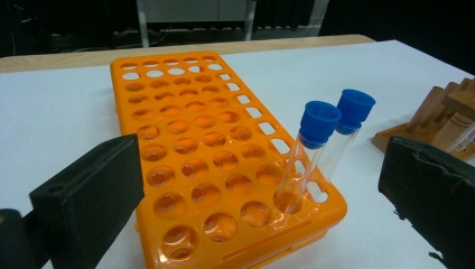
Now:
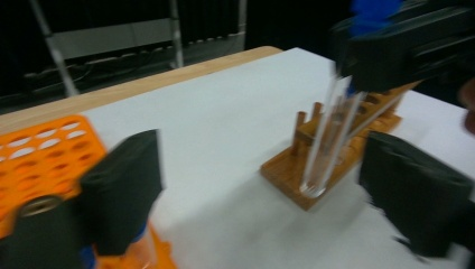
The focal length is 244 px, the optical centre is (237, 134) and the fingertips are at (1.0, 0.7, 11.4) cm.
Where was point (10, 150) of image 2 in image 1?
[166, 67]
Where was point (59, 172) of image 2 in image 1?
[212, 92]
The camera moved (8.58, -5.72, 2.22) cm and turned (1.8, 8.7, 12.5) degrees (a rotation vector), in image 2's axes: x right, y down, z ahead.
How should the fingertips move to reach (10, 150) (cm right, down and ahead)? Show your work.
In image 1: (166, 67)
Lens distortion: small
Corrected for the turn = (166, 67) rotated by (-1.8, -8.7, -12.5) degrees = (112, 93)
Disparity in x = 112 - 10 = 102 px
Pixels from centre = 112 - 237 = -125 px
Depth = (focal length × move right - pixels from centre × move ahead) / disparity = (244 × 8.58 - (-125) × 2.22) / 102 = (2093.52 - (-277.5)) / 102 = 2371.02 / 102 = 23.2 cm
Right of the camera ≈ -21.8 cm
Down from the camera ≈ 1.5 cm
From the fingertips = (right, down, depth) - fingertips = (-21.8, 1.5, 23.2) - (1.0, 0.7, 11.4) = (-22.8, 0.8, 11.8) cm
If I closed now, would that point be between the fingertips? no
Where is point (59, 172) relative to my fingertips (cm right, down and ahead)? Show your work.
In image 1: (212, 92)
Lens distortion: small
Corrected for the turn = (212, 92) rotated by (-1.8, -8.7, -12.5) degrees = (166, 109)
Disparity in x = 166 - 59 = 107 px
Pixels from centre = 166 - 237 = -71 px
Depth = (focal length × move right - pixels from centre × move ahead) / disparity = (244 × 8.58 - (-71) × 2.22) / 107 = (2093.52 - (-157.62)) / 107 = 2251.14 / 107 = 21.0 cm
Right of the camera ≈ -15.5 cm
Down from the camera ≈ 3.2 cm
From the fingertips = (right, down, depth) - fingertips = (-15.5, 3.2, 21.0) - (1.0, 0.7, 11.4) = (-16.5, 2.5, 9.6) cm
If I closed now, would that point be between the fingertips? no
